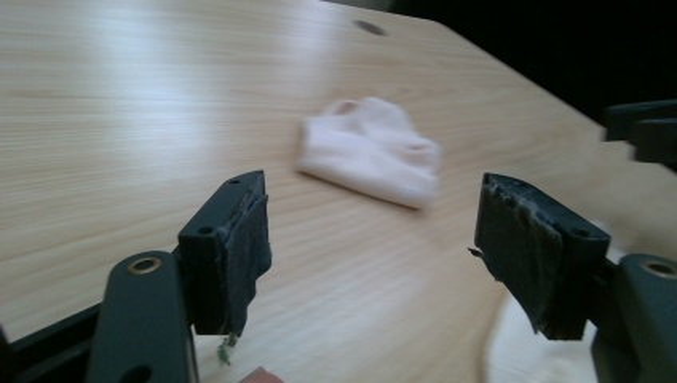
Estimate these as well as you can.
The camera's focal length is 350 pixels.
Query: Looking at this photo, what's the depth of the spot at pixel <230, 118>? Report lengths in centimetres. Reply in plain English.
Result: The spot at pixel <230, 118> has a depth from the camera of 21.9 cm.
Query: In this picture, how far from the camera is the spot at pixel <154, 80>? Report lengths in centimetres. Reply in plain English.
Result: The depth at the spot at pixel <154, 80> is 22.3 cm.
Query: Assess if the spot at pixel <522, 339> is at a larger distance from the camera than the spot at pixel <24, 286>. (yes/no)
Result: yes
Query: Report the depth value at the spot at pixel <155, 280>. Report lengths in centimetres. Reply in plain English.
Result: Along the camera's viewing axis, the spot at pixel <155, 280> is 6.3 cm out.
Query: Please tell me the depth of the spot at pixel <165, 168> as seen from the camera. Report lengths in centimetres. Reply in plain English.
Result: Seen from the camera, the spot at pixel <165, 168> lies at a depth of 17.1 cm.
